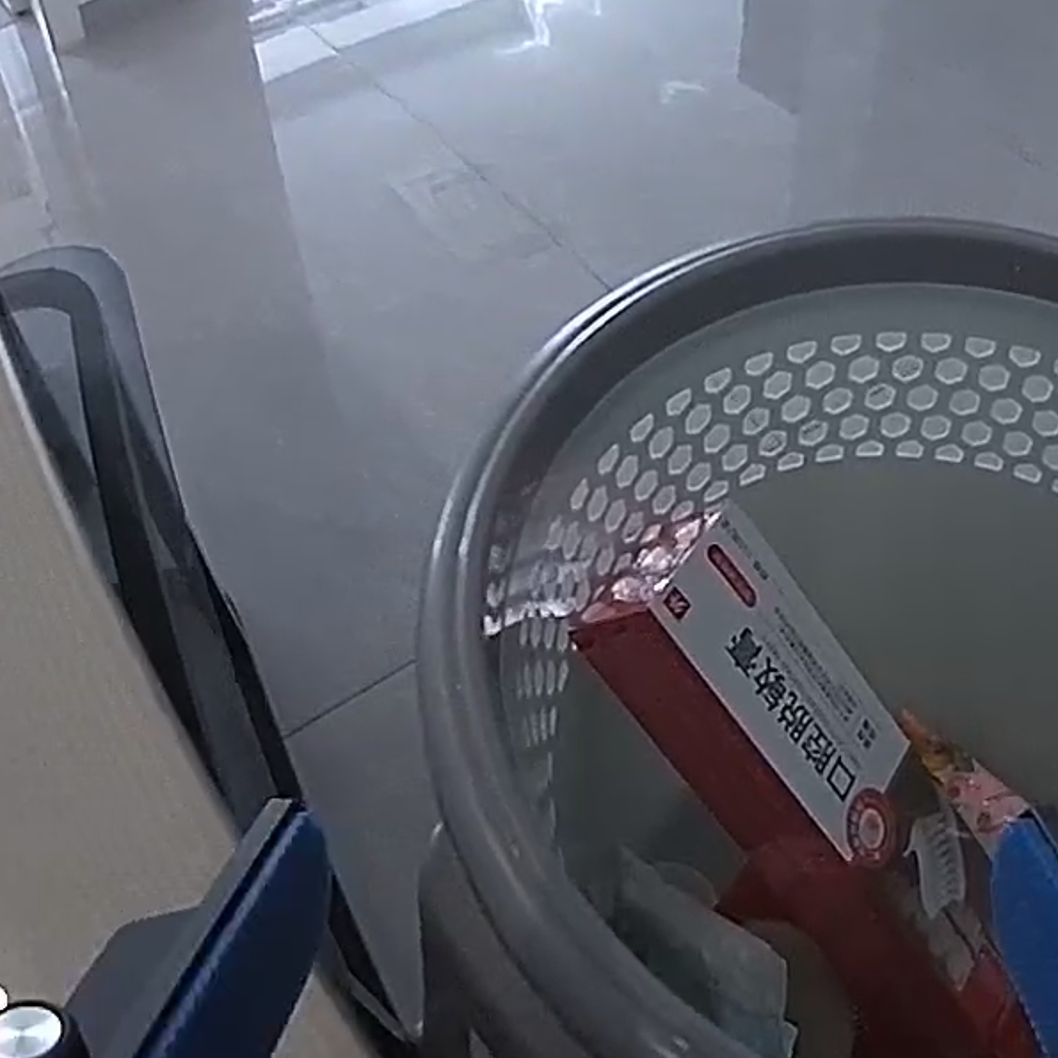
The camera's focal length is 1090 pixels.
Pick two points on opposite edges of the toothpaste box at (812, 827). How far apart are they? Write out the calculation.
Actual size ≈ 6.0 cm
Endpoints: (740, 875), (916, 760)
Size in pixels = √((916 - 740)² + (875 - 760)²) = 210 px
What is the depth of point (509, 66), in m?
1.688
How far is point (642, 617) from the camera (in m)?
0.260
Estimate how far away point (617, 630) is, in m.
0.263
